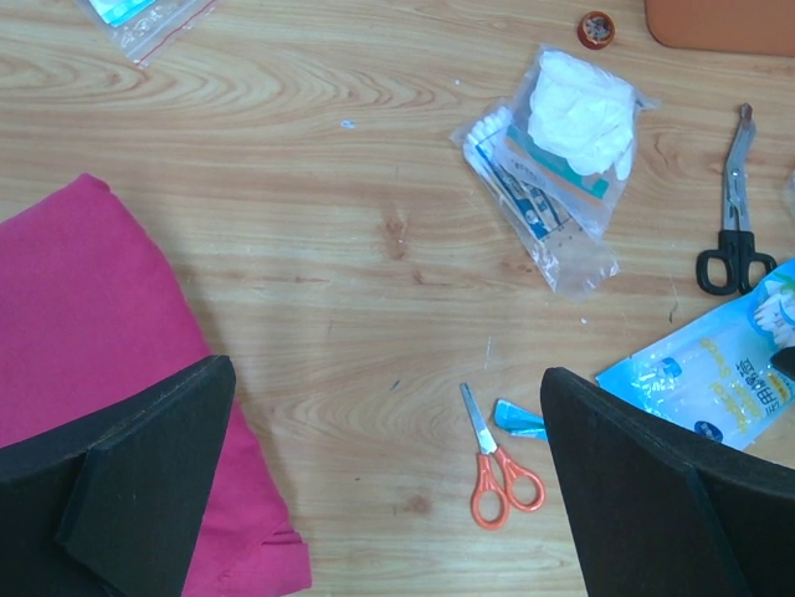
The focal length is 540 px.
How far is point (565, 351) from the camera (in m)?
0.357
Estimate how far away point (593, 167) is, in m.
0.365
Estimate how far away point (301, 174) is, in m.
0.345
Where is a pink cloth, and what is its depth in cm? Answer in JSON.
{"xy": [16, 326], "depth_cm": 25.8}
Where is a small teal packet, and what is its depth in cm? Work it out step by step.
Location: (701, 379)
Endpoints: (698, 319), (764, 430)
Size in the image = √((764 − 698)² + (430 − 319)²) = 129 px
Actual size ≈ 8.3 cm
Distance = focal length × actual size ÷ size in the image = 540 × 8.3 ÷ 129 = 34.7 cm
